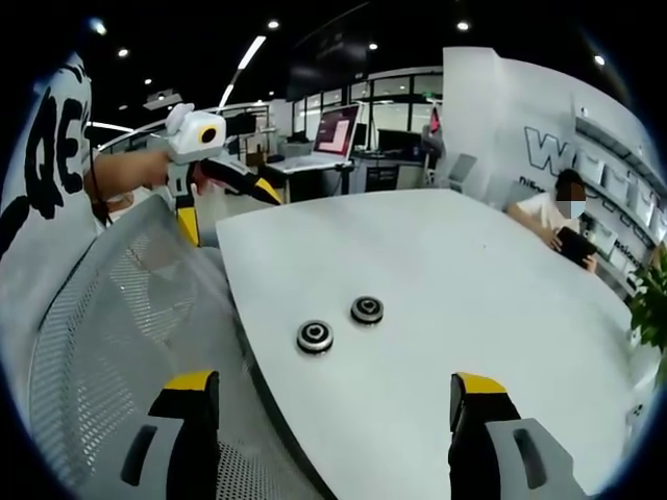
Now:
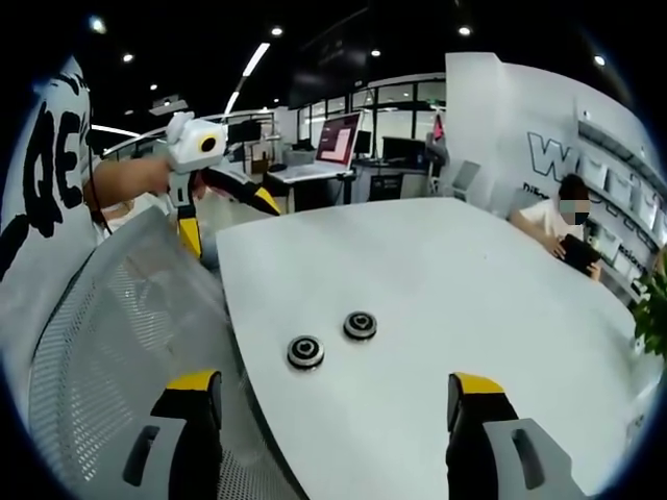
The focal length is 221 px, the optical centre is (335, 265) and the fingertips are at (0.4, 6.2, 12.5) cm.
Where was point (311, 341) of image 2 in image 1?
[320, 325]
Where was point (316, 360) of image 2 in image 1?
[325, 345]
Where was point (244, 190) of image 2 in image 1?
[244, 180]
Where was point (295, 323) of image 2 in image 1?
[301, 309]
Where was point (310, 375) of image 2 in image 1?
[319, 360]
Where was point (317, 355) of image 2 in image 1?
[326, 340]
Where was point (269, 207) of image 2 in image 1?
[270, 197]
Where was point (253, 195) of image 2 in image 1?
[254, 185]
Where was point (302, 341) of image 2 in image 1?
[312, 325]
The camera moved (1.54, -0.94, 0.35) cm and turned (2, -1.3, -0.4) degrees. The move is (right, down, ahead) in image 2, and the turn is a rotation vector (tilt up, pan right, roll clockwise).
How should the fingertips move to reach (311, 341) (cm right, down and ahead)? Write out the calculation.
Same point in image 1: (320, 325)
Lens distortion: too large to triangulate
Estimated depth ≈ 25.0 cm
Right of the camera ≈ -2.9 cm
Down from the camera ≈ 8.9 cm
Offset = (right, down, depth) − fingertips = (-2.9, 8.9, 25.0) − (0.4, 6.2, 12.5) = (-3.3, 2.7, 12.5) cm
Would closing now pinch that exact spot? no
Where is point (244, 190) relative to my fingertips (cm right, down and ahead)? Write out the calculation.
Same point in image 1: (244, 180)
Lens distortion: too large to triangulate
Estimated depth ≈ 26.3 cm
Right of the camera ≈ -12.1 cm
Down from the camera ≈ -10.1 cm
Offset = (right, down, depth) − fingertips = (-12.1, -10.1, 26.3) − (0.4, 6.2, 12.5) = (-12.5, -16.3, 13.8) cm
Would closing now pinch that exact spot? no
